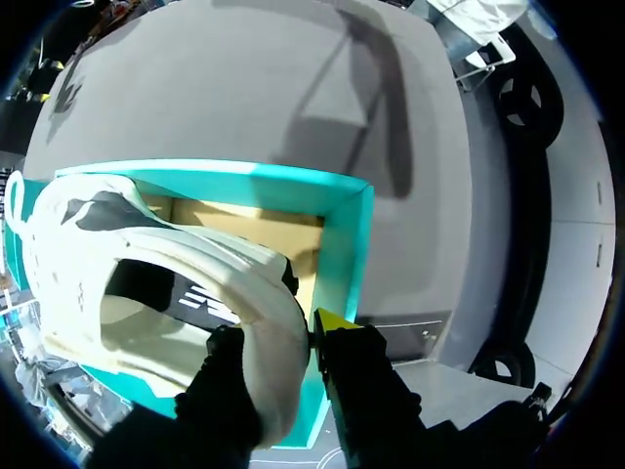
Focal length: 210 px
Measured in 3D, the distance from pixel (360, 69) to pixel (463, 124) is 24.0 cm.
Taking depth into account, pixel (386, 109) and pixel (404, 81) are 9.7 cm apart.
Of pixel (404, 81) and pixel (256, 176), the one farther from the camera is pixel (404, 81).
